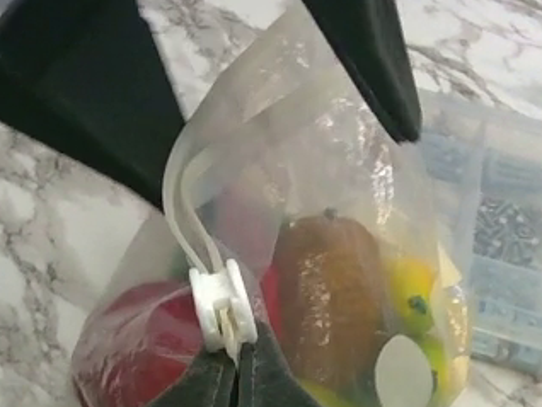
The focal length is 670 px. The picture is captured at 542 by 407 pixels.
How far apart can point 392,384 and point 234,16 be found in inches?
19.10

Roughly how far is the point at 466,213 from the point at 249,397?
0.401 metres

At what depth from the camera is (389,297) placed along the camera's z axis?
0.733ft

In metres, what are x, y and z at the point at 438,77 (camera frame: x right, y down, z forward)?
(0.149, -0.111, 0.603)

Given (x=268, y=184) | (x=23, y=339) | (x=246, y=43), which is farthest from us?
(x=246, y=43)

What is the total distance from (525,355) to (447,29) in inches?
14.84

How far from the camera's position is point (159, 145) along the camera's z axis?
19.5 centimetres

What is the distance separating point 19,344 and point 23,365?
0.045 ft

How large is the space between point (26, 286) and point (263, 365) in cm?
31.9

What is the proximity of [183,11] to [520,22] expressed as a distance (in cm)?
34.0

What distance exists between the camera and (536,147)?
1.611 ft

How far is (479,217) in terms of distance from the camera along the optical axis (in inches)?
18.49

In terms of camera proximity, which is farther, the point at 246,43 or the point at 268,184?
the point at 246,43

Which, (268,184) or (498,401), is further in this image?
(498,401)

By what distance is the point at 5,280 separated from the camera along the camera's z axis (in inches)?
15.65

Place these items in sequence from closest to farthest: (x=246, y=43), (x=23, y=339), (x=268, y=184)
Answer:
(x=268, y=184) < (x=23, y=339) < (x=246, y=43)

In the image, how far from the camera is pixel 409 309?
0.229 metres

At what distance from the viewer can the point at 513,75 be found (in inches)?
24.41

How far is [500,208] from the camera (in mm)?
475

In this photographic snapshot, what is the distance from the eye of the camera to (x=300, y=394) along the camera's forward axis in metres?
0.099

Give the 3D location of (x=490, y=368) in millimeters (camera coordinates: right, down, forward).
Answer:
(131, 99, 393)

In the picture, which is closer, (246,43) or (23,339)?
(23,339)

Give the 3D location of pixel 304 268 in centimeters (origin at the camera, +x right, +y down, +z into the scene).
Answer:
(1.0, 2.0, 20.4)
